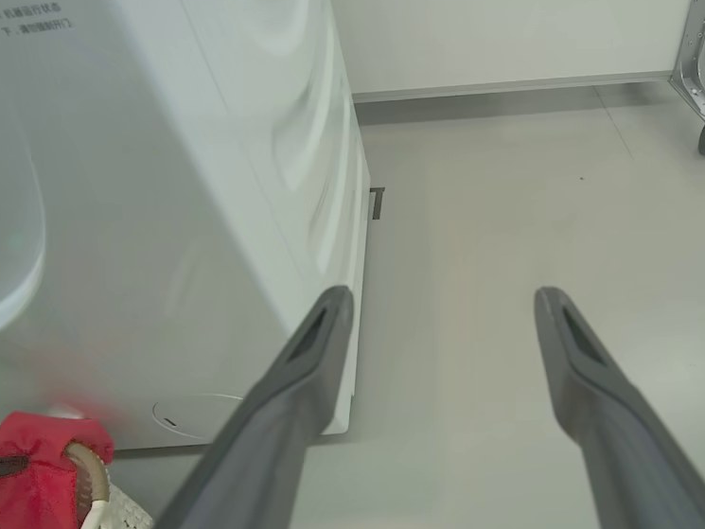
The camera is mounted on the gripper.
From where the picture was taken, point [560, 166] is about 81.0 centimetres away.
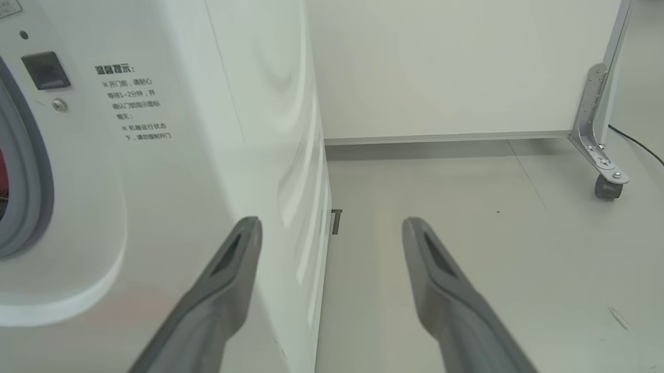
From where the picture was taken, point [34, 356] is about 39.1 centimetres away.
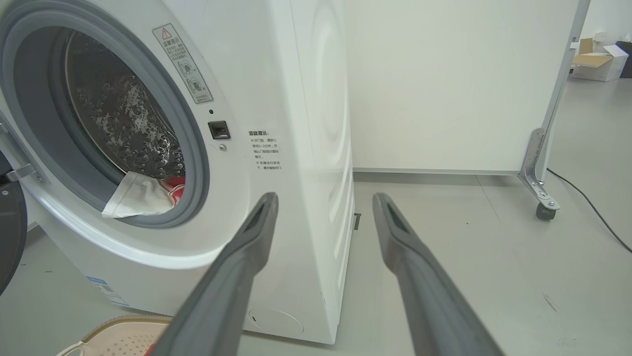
From where the picture was taken, the white wall panel at [445, 84] is about 77.6 centimetres away.
